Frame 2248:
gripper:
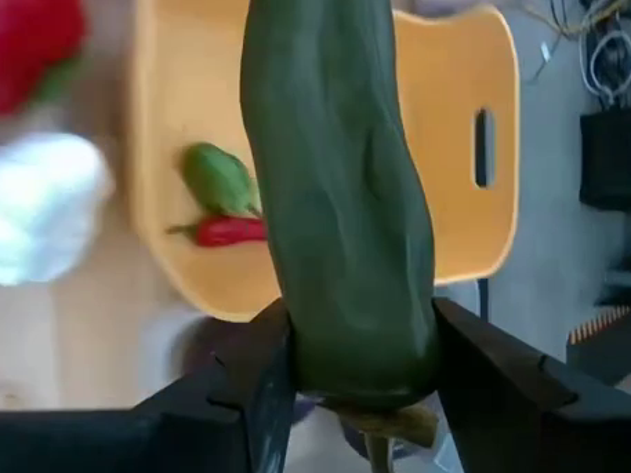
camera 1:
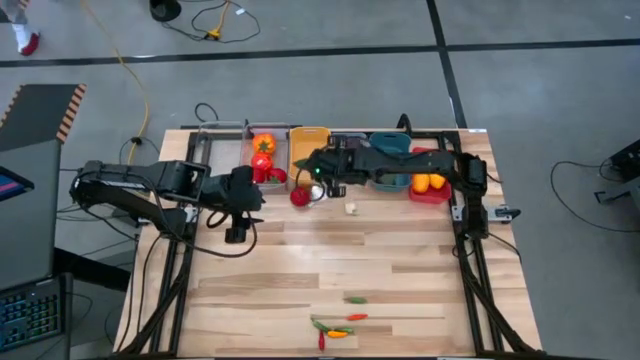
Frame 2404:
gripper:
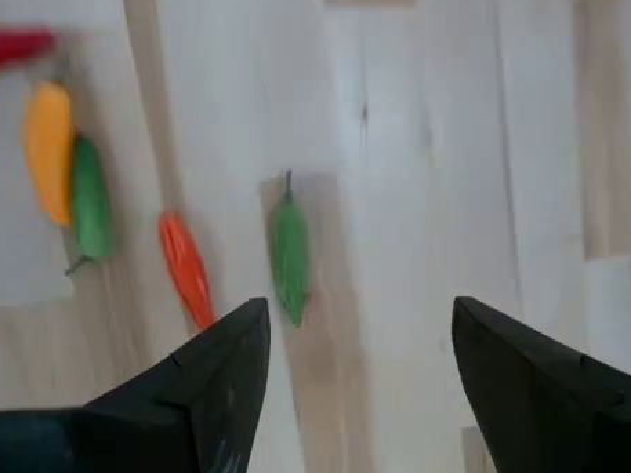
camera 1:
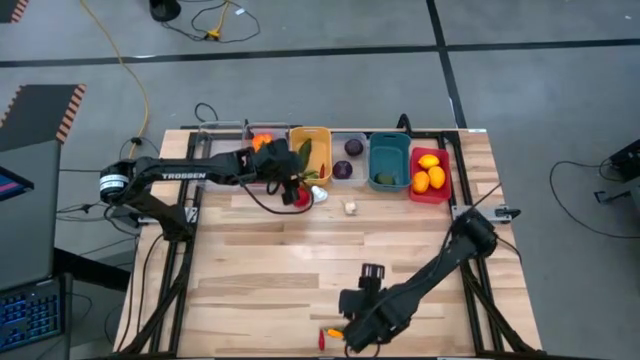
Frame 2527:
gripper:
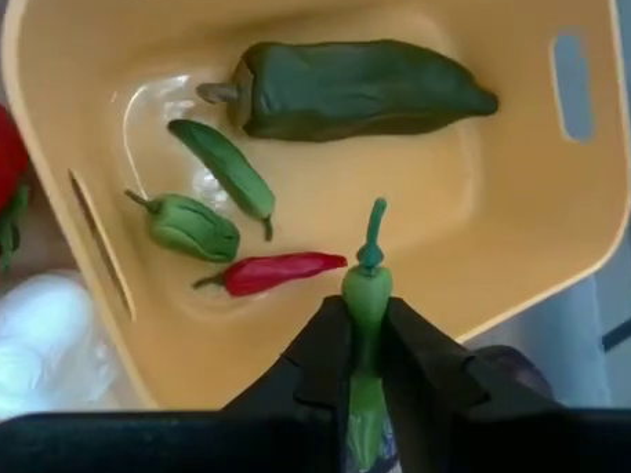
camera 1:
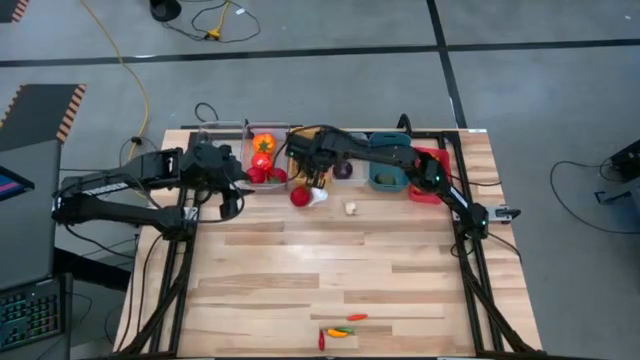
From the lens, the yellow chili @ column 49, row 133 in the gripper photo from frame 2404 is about 176 millimetres away.
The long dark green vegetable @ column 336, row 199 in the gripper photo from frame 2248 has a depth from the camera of 84 millimetres.
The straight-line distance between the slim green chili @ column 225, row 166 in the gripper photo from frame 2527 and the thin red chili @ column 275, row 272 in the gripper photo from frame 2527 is 52 millimetres.
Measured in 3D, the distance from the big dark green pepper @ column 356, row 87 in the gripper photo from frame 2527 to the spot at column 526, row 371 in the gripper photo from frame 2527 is 165 millimetres.
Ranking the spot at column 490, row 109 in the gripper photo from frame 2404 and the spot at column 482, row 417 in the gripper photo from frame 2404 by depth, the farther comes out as the spot at column 490, row 109 in the gripper photo from frame 2404.
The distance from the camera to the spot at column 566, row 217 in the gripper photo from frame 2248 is 2159 millimetres.
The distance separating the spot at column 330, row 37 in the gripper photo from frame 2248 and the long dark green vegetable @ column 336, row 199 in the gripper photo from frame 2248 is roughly 30 millimetres.
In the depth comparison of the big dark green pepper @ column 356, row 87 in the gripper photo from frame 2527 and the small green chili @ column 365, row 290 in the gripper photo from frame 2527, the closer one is the small green chili.
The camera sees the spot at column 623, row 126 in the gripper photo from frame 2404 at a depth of 248 millimetres.
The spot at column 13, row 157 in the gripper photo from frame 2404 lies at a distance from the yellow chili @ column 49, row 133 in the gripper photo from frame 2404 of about 23 millimetres.
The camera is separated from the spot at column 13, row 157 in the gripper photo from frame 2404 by 184 millimetres.
